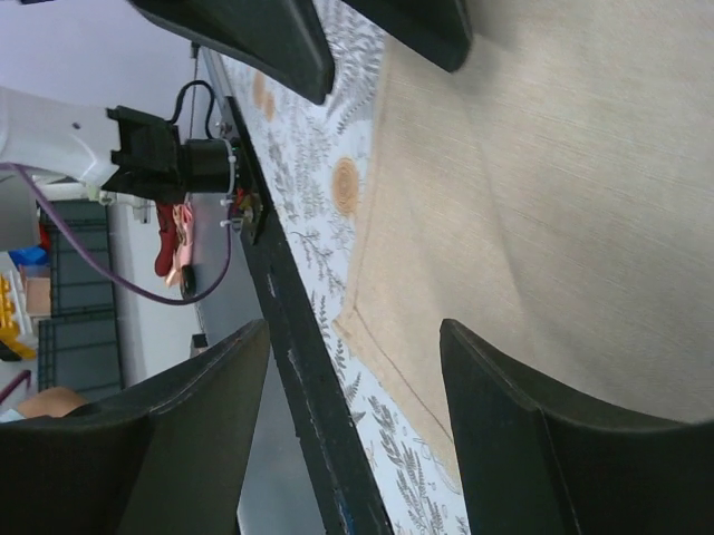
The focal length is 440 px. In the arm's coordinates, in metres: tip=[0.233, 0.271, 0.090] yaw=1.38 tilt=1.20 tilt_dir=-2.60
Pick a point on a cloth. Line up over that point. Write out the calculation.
Cloth: pixel (537, 211)
Going straight down, the gripper lands at: (504, 308)
Offset right in the picture ≈ 0.016 m
Offset up in the picture ≈ 0.041 m
Picture right, in the arm's axes = (cos(yaw), sin(yaw)) = (cos(1.38), sin(1.38)) = (0.190, 0.982)
Picture up, in the arm's axes = (-sin(yaw), cos(yaw)) = (-0.982, 0.190)
Move = offset right × picture right + offset up × picture up = 0.016 × (0.190, 0.982) + 0.041 × (-0.982, 0.190) = (-0.037, 0.024) m
Goal = tip + move = (0.233, 0.271) + (-0.037, 0.024) = (0.196, 0.295) m
Length of the move = √((-0.037)² + 0.024²) = 0.044 m
Already lined up (within 0.02 m)? 0.044 ≥ 0.02, so no
